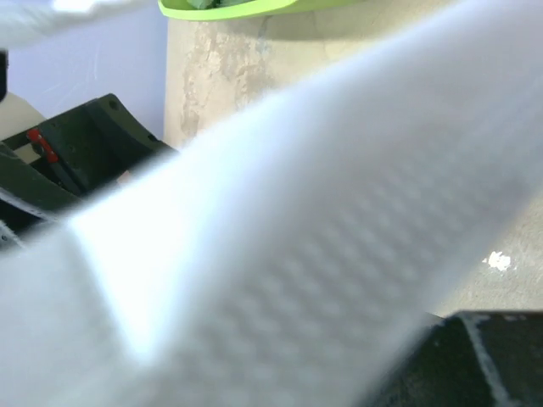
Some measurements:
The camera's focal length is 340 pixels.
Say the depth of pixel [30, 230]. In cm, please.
Depth: 14.0 cm.

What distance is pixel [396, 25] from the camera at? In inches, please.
The camera is 9.0 in from pixel [396, 25].

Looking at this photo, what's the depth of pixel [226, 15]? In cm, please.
26.0 cm, roughly.

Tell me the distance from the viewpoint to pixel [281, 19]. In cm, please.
It's roughly 33.2 cm from the lens.

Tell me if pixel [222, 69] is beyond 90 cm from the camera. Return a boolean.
false

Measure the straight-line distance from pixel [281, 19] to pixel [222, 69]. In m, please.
Estimated: 0.137 m.

